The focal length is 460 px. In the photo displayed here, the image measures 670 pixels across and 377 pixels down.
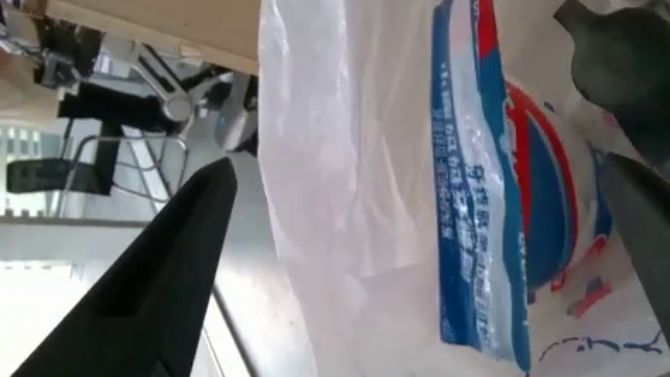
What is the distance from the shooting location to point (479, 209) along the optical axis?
0.157 meters

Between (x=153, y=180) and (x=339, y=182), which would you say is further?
(x=153, y=180)

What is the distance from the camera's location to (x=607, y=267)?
250 mm

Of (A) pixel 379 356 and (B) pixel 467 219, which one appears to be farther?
(A) pixel 379 356

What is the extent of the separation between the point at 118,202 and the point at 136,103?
0.699 meters

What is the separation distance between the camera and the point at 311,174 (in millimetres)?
219

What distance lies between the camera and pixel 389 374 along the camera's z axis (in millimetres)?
242

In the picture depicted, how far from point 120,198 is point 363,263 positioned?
10.150 feet

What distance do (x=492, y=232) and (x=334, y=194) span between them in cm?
8.5

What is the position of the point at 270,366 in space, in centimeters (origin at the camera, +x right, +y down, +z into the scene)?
(-26.4, 74.8, 195.5)

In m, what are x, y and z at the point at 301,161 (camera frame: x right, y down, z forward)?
(-0.015, -0.013, 0.218)

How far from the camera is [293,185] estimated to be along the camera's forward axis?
224 mm

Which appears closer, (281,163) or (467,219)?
(467,219)

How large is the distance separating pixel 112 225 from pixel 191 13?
91.62 inches

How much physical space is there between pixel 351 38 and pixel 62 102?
2638 millimetres

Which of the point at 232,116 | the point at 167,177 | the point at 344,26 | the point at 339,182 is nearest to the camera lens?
the point at 344,26

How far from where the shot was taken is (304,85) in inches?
7.94

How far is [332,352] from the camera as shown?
0.243m

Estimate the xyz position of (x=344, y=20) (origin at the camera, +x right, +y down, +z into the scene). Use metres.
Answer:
(0.004, -0.063, 0.174)

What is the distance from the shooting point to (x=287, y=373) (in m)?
1.859

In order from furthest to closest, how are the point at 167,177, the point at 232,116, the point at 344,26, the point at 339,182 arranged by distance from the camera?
the point at 167,177
the point at 232,116
the point at 339,182
the point at 344,26

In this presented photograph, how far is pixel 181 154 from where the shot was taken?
2.965 meters

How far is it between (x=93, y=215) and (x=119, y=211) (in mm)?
139
